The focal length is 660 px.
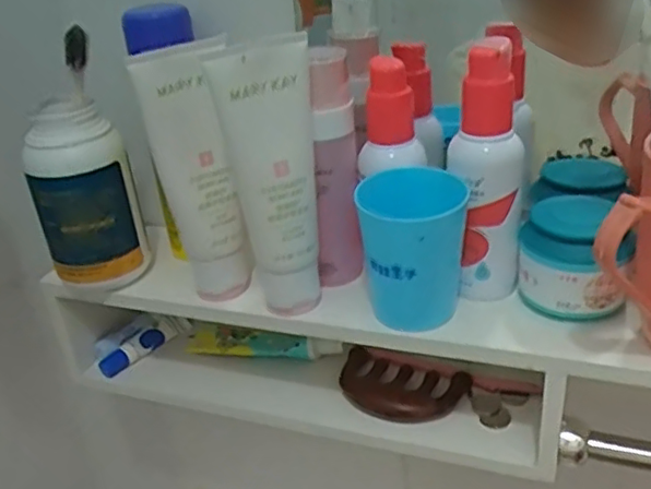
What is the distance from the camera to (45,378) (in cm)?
70.2

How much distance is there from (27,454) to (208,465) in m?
0.20

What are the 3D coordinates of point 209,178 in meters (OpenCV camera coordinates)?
(-0.072, -0.041, 0.409)

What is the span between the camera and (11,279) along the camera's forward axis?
63.3 centimetres

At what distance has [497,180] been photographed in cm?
38.2

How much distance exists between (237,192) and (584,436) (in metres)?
0.26

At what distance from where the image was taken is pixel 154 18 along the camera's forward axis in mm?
416

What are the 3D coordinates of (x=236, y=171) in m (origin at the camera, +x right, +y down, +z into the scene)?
(-0.053, -0.043, 0.394)

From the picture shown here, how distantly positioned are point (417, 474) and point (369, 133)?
0.34 meters

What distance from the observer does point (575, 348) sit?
368 mm

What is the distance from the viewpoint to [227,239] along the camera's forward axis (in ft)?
1.40

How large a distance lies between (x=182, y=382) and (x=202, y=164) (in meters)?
0.20

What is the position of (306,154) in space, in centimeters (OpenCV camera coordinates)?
(-1.1, -5.3, 38.9)

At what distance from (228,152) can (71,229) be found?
13.1 cm

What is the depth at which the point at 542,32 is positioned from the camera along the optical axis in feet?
3.70

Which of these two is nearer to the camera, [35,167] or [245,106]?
[245,106]

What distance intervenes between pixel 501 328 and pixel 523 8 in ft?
2.85

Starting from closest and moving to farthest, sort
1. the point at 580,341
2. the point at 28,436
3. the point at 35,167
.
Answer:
1. the point at 580,341
2. the point at 35,167
3. the point at 28,436

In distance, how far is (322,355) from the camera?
0.51m

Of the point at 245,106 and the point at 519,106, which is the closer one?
the point at 245,106

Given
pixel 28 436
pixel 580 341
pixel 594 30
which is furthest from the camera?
pixel 594 30

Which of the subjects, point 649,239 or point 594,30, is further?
point 594,30

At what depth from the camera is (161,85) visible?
378mm
